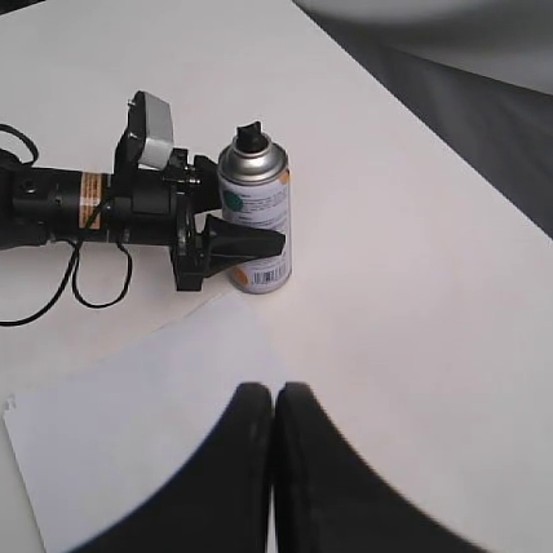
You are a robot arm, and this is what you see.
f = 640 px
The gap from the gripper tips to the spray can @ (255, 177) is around 38cm.
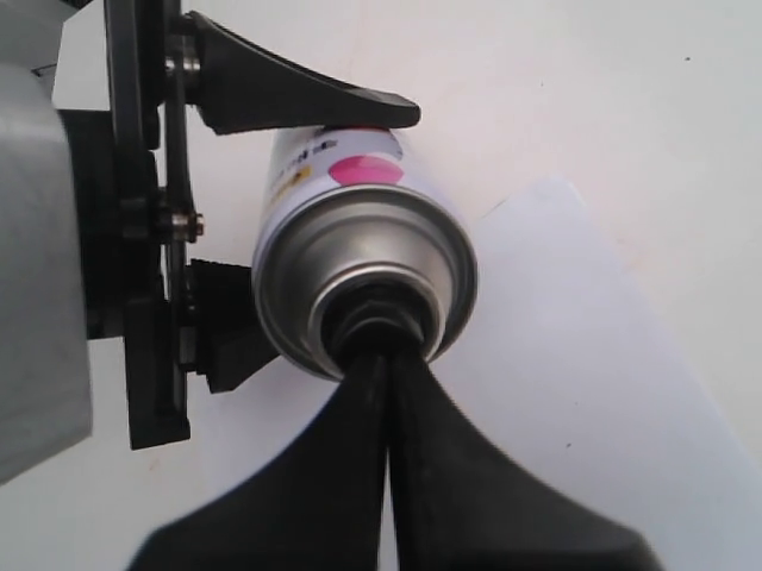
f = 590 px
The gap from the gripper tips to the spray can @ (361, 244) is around 4cm.
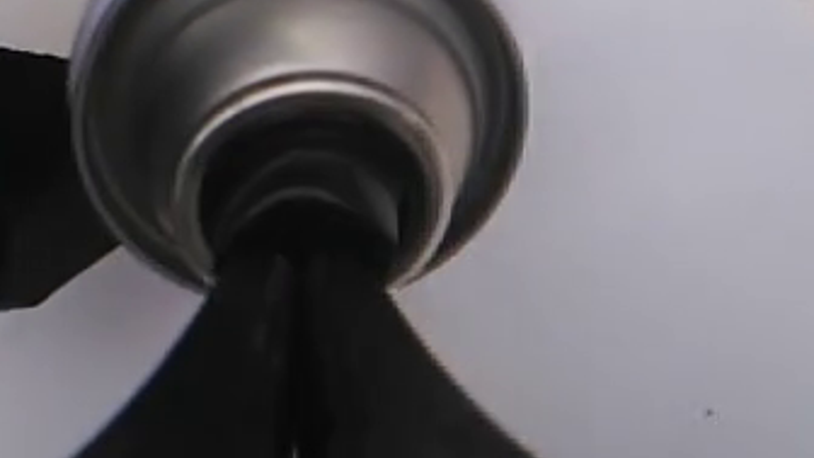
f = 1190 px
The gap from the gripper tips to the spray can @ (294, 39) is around 4cm.
